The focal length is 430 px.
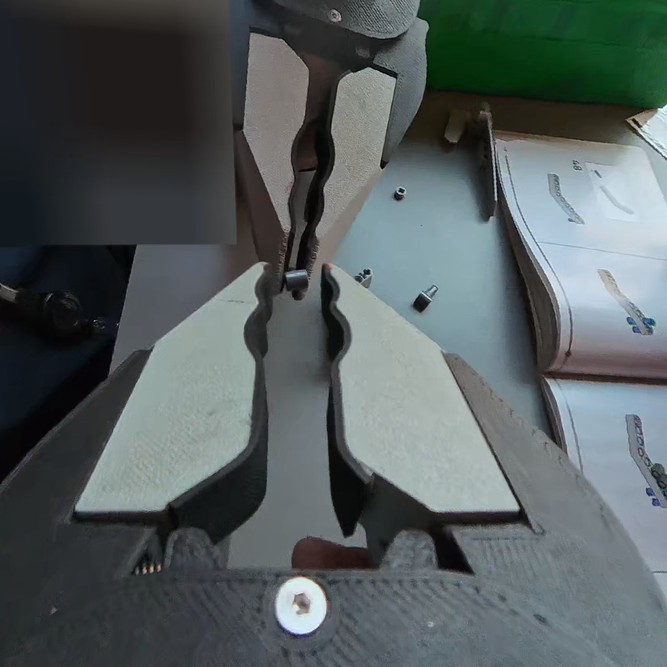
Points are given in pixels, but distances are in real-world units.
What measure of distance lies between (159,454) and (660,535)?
25.9 cm

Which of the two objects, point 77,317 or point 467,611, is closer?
point 467,611

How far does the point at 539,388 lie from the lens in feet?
0.841

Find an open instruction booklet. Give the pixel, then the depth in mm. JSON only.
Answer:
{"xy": [652, 296], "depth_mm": 264}

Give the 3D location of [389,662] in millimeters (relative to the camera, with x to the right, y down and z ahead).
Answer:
(5, 34, 48)

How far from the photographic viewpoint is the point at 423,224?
28.9 centimetres

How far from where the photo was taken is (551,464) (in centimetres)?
7.6

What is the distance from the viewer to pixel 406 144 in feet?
1.035

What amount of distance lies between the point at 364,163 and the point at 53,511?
158 mm

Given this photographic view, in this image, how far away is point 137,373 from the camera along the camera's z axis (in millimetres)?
87

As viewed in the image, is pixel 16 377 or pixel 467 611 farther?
pixel 16 377

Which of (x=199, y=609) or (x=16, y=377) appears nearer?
(x=199, y=609)

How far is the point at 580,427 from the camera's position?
0.242 meters

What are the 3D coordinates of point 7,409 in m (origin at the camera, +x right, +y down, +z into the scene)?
(-0.189, 0.043, 0.235)

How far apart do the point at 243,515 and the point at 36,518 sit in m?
0.031

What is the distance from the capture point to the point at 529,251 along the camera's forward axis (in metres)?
0.272

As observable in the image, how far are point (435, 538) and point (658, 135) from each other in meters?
0.430

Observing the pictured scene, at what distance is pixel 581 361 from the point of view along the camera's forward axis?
0.248m
